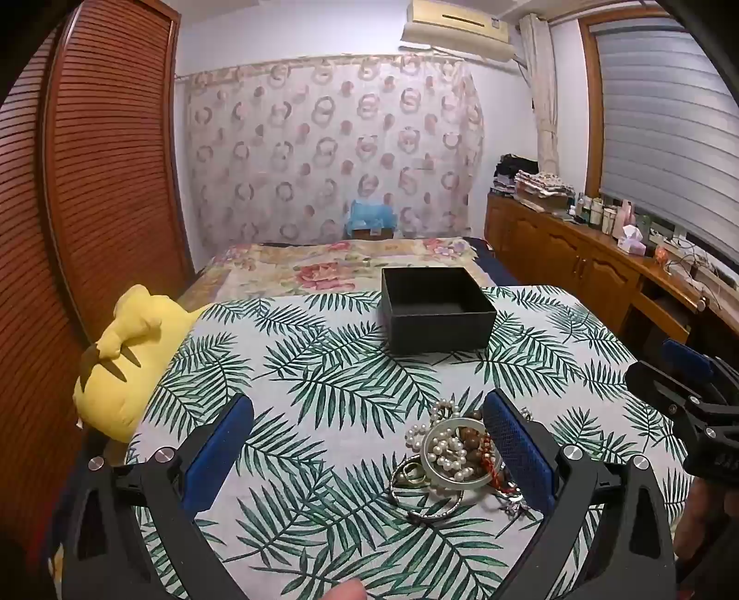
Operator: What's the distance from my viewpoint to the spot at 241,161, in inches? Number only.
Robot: 69.2
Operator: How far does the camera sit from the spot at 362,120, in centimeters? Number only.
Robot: 173.6
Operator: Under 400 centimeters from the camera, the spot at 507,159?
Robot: Yep
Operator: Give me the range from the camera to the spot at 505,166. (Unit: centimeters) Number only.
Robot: 184.4
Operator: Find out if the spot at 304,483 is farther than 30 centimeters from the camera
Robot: Nope
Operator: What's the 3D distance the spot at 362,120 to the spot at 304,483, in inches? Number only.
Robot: 86.1
